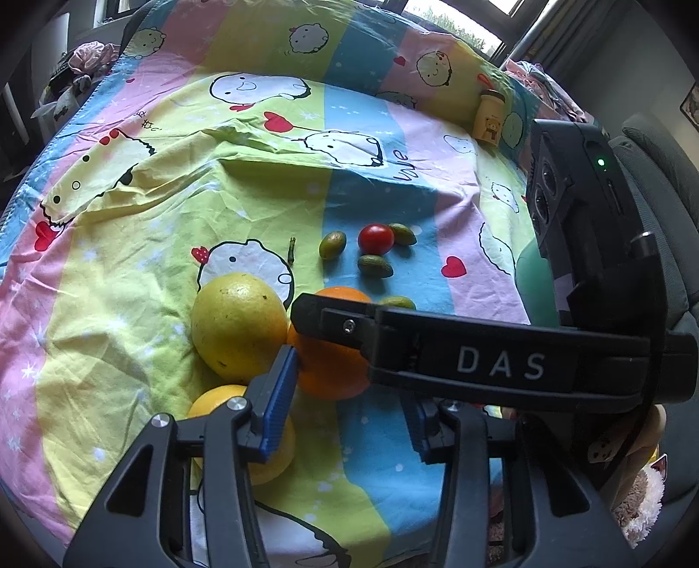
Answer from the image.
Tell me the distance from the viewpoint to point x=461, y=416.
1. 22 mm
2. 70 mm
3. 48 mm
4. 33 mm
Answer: 2
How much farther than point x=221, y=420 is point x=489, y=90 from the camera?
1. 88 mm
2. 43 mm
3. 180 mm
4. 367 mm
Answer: 4
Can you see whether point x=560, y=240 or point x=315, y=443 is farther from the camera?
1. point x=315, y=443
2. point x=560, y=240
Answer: 1
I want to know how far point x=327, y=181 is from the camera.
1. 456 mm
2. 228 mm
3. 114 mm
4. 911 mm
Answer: 2
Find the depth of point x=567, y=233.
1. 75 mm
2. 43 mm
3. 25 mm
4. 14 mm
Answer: 1
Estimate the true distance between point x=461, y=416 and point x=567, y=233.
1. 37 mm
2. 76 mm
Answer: 2
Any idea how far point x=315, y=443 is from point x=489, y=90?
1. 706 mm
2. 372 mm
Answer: 1
